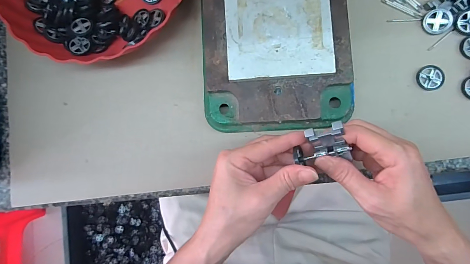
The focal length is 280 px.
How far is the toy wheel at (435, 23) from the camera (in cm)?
31.0
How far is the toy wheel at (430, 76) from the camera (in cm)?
30.8
